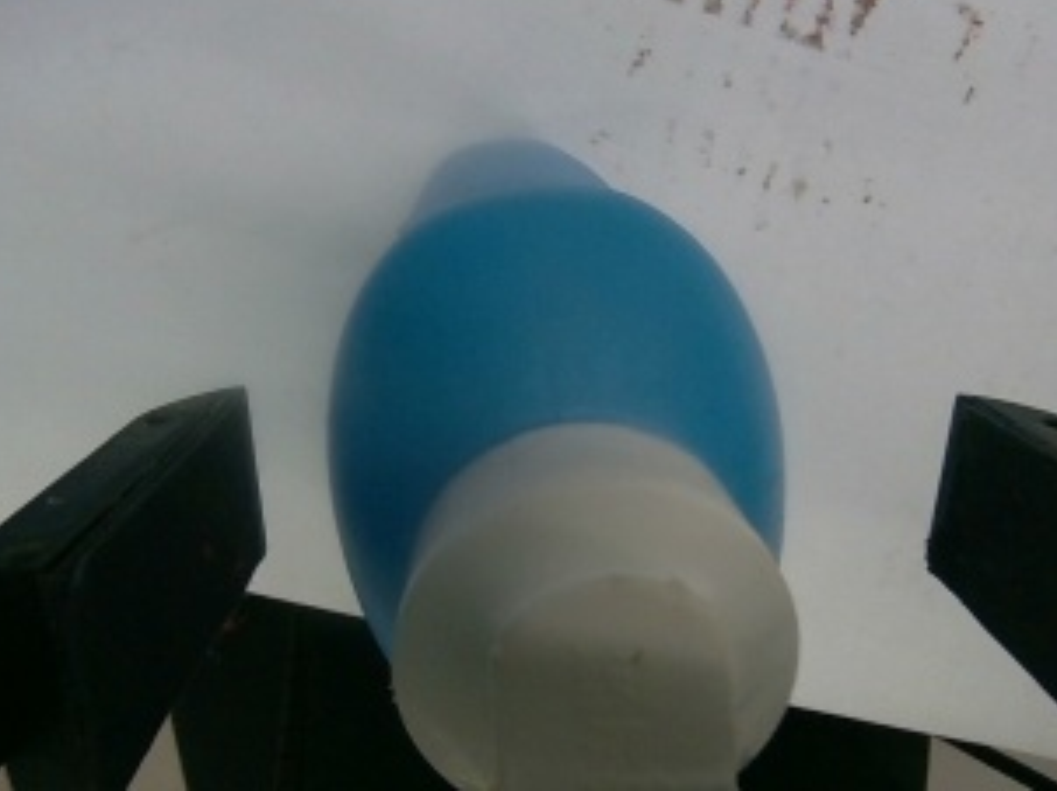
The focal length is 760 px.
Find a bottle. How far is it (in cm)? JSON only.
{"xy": [558, 428], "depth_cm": 7.0}
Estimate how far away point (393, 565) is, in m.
0.080
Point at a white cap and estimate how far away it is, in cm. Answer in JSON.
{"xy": [596, 624], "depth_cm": 4.9}
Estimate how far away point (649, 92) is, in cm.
22.6
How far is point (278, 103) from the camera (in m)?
0.220
